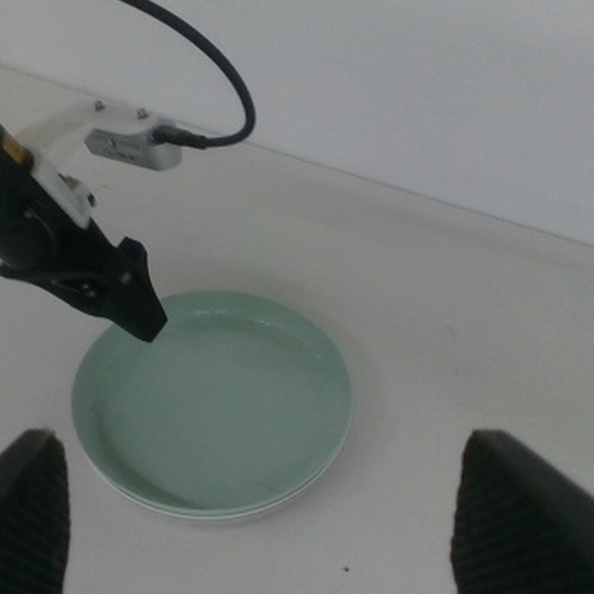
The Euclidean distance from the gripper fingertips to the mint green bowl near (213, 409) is 0.440 m.
